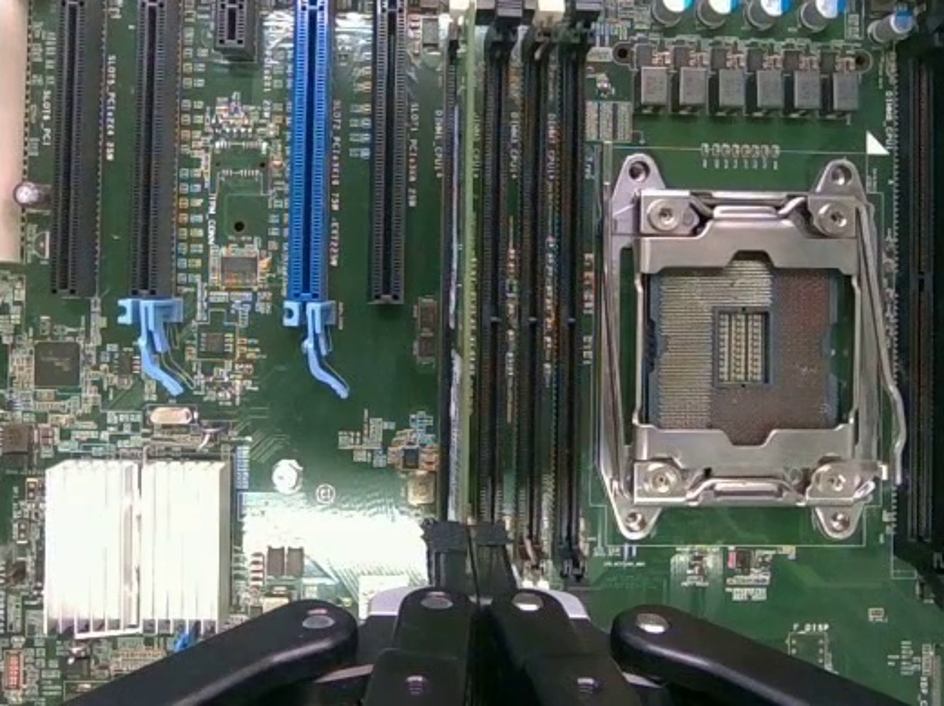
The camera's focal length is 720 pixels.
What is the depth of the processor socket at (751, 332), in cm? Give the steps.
Real size ≈ 8.3 cm
Edges: (751, 192), (751, 504)
Size in the image = 504 - 192 = 312 px
Depth = focal length * real size / size in the image = 720 * 8.3 / 312 = 19.2 cm
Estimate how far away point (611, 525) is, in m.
0.192
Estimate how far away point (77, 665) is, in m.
0.188
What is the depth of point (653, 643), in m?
0.088
